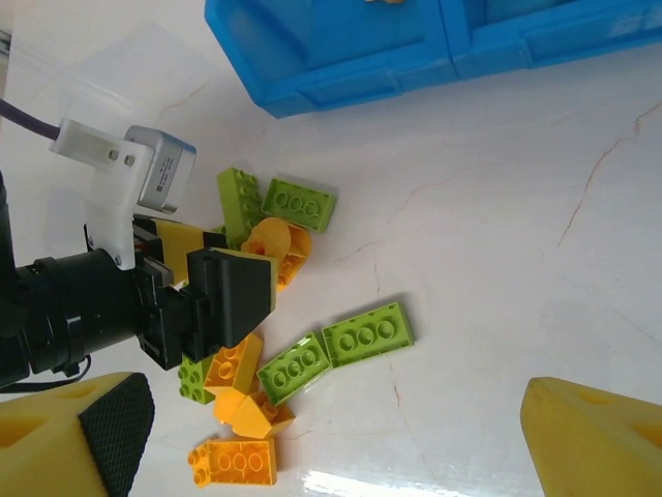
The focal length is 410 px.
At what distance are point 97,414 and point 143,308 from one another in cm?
16.6

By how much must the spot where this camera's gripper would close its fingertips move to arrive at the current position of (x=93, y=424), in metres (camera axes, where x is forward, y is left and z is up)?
(-0.020, 0.044, 0.001)

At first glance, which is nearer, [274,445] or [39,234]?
[274,445]

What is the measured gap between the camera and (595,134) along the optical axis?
0.25 metres

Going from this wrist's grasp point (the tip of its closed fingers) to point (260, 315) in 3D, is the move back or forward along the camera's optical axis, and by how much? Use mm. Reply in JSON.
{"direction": "forward", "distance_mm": 164}

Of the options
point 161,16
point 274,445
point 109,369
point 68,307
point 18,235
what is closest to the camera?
point 68,307

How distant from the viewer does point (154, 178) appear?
0.22 meters

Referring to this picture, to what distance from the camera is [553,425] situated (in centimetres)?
8.1

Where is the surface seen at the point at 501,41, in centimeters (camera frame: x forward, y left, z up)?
(23.2, -9.9, 11.9)

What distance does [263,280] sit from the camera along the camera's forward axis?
0.26 metres

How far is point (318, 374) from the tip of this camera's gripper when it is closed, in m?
0.22

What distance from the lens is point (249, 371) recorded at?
0.32 m

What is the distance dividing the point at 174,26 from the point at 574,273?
0.49 metres

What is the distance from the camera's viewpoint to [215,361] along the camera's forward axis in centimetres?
33.3

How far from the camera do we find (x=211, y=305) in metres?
0.23

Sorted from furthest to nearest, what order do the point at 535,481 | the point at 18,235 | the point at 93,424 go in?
the point at 18,235 → the point at 535,481 → the point at 93,424

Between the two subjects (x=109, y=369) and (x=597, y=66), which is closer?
(x=597, y=66)

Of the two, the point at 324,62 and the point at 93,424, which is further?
the point at 324,62

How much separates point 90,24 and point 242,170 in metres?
0.40

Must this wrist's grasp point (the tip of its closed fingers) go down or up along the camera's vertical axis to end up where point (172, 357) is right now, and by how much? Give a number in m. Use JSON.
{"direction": "down", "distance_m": 0.028}

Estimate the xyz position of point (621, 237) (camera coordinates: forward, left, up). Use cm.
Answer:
(23.5, -17.1, 0.6)

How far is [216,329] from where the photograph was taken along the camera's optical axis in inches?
9.39

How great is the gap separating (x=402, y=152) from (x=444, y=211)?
0.06 metres

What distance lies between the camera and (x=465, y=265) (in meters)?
0.28

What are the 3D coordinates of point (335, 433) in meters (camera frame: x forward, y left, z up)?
(0.304, -0.005, -0.139)

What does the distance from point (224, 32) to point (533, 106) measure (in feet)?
0.71

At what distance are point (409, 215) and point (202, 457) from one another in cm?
26.8
